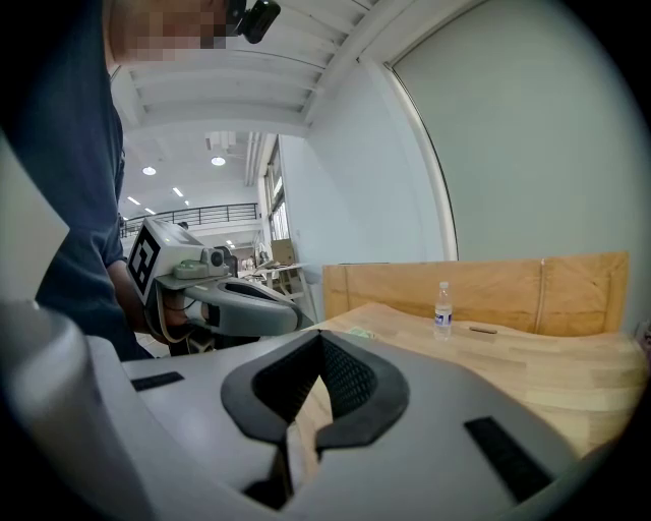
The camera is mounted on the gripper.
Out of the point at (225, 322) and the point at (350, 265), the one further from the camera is the point at (350, 265).
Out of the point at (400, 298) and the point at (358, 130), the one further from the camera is the point at (358, 130).
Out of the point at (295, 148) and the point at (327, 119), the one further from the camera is the point at (295, 148).
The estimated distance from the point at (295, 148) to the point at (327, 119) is 105 centimeters.
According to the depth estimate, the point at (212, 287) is 13 centimeters from the camera.
